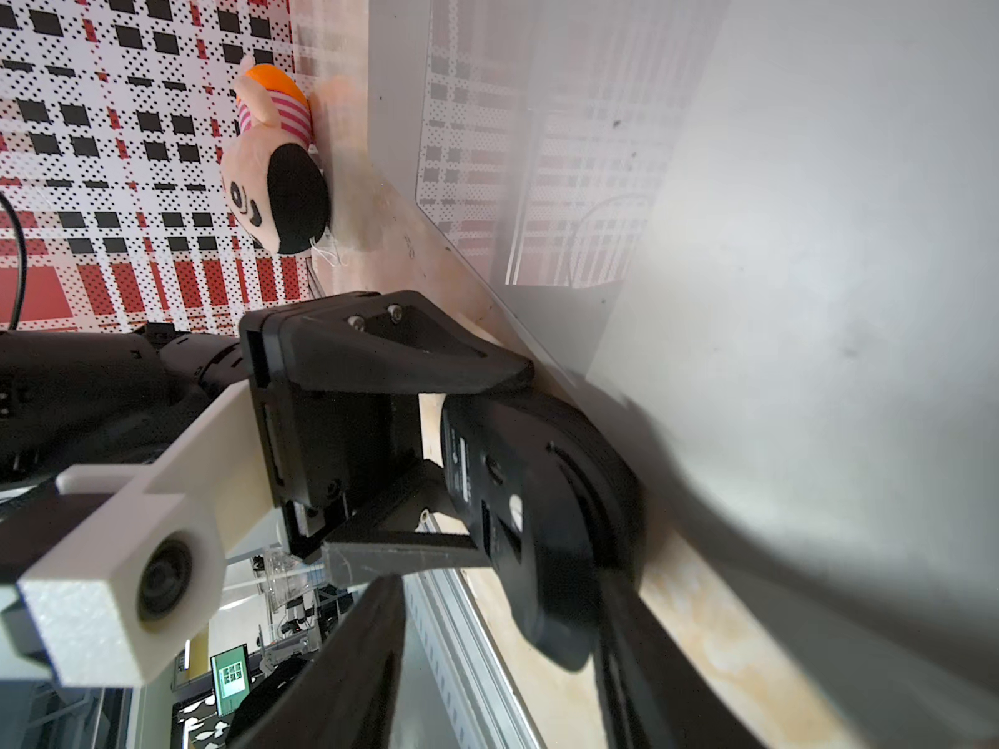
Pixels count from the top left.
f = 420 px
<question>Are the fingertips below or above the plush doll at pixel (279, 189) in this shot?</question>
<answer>Below</answer>
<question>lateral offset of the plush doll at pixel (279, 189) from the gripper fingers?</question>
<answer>Left 208 mm</answer>
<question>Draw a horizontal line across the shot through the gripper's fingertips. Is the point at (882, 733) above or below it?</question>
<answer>Below</answer>
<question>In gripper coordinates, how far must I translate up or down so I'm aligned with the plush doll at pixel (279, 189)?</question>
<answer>Up 52 mm</answer>
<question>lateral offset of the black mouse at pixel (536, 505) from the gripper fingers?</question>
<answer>Right 10 mm</answer>
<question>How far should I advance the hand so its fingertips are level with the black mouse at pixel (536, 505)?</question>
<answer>17 mm</answer>
